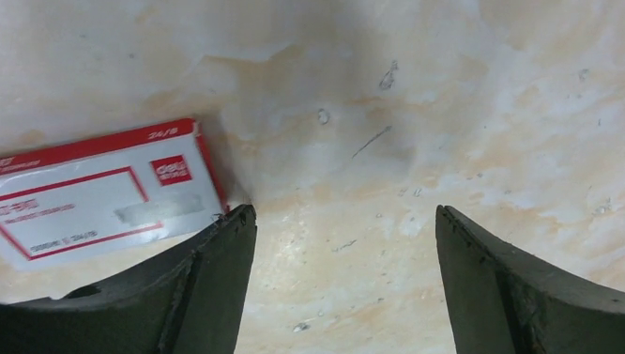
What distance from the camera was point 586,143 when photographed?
16.8cm

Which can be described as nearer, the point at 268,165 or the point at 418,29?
the point at 418,29

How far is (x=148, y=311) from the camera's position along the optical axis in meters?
0.07

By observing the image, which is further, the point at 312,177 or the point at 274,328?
the point at 274,328

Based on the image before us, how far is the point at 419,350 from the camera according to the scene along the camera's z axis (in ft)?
0.87

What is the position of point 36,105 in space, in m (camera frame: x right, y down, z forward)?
(-0.078, -0.020, 0.119)

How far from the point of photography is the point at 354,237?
7.08 inches

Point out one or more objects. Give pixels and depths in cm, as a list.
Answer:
- red-and-white box (90,192): 12.7 cm

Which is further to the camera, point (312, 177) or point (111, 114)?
point (312, 177)

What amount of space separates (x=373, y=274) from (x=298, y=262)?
0.04 metres

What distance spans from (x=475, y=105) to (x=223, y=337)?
4.50 inches

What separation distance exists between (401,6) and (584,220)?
16.7 centimetres

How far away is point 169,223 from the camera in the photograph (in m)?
0.14

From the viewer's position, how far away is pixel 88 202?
0.13 metres

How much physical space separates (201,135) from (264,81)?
0.03 metres

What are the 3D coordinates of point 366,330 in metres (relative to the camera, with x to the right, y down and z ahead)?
(0.031, 0.088, 0.234)

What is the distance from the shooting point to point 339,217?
6.69 inches

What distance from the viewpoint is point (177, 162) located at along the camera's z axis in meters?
0.13
